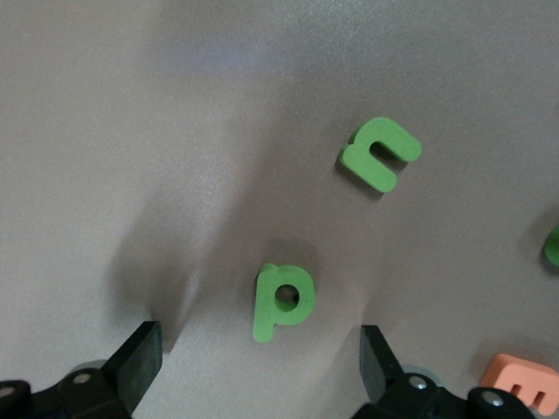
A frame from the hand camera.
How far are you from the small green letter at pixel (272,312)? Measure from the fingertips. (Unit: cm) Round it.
Around 3 cm.
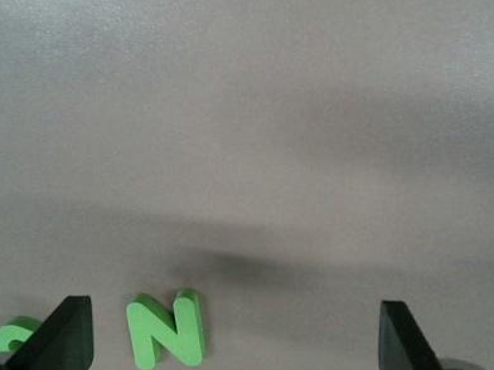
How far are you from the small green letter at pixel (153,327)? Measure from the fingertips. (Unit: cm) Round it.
Around 6 cm.
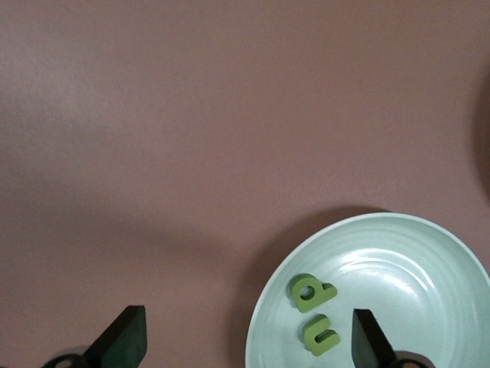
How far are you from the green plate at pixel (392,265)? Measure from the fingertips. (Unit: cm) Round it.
Around 15 cm.
